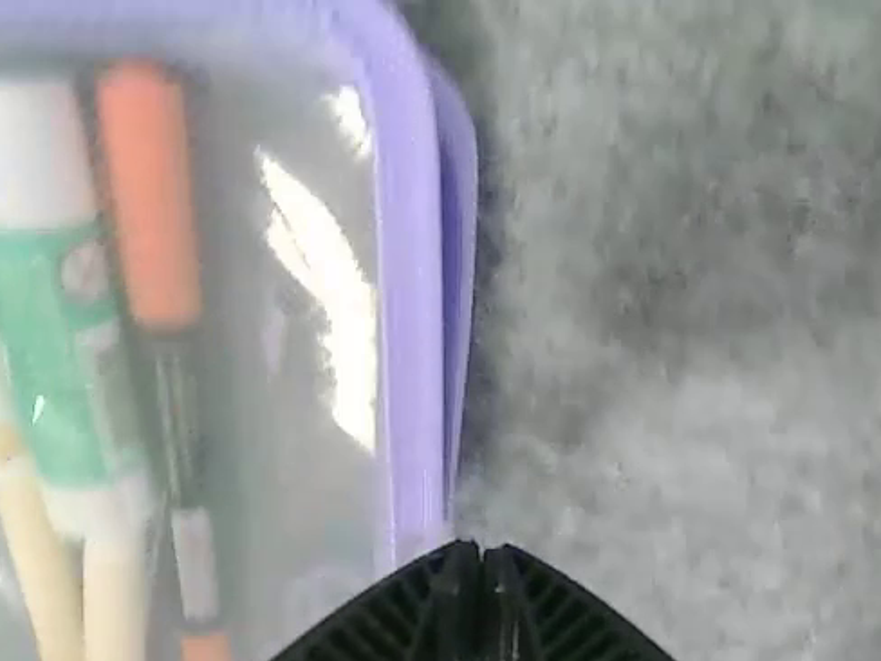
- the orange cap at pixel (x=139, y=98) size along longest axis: 1.7 inches
